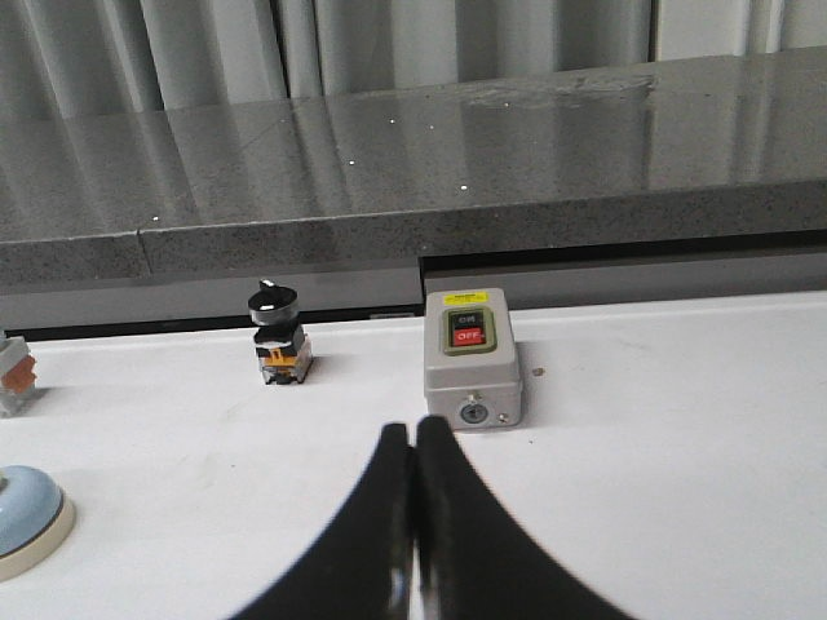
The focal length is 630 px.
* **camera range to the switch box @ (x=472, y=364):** 37.4 centimetres
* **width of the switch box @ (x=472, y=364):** 5.4 centimetres
